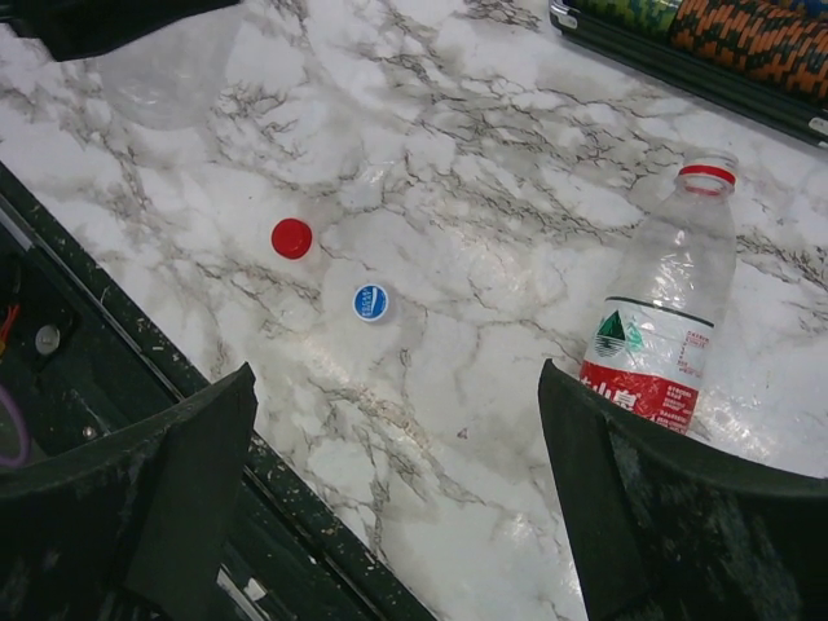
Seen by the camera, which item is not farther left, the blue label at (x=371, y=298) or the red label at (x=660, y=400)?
the red label

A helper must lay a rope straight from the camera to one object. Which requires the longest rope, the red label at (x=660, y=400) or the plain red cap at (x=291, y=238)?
the plain red cap

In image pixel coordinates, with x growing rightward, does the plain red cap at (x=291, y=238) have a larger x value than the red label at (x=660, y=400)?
no

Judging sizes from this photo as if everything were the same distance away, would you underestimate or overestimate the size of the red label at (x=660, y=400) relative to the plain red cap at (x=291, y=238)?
overestimate

